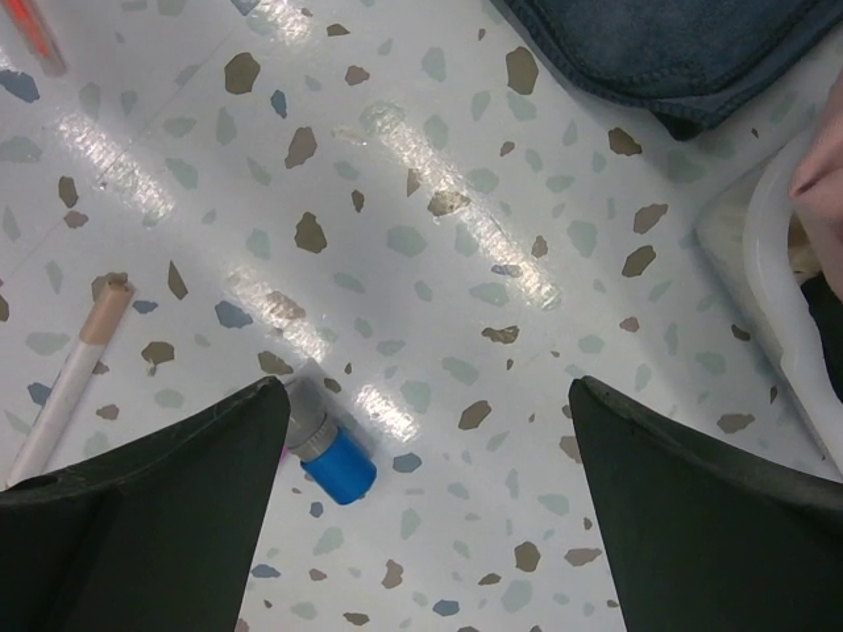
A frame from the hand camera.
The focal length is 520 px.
Query: Checking alignment with the white basket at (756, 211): does the arm go left or right?
Result: It's right for the white basket.
Query: Is the fingertip distance to the dark blue cloth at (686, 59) shorter than 400 millimetres? True or false?
Result: True.
Query: How far is the white basket in front of your fingers, counting only the gripper's forward direction? Use millimeters.
Result: 50 millimetres along the approach axis.
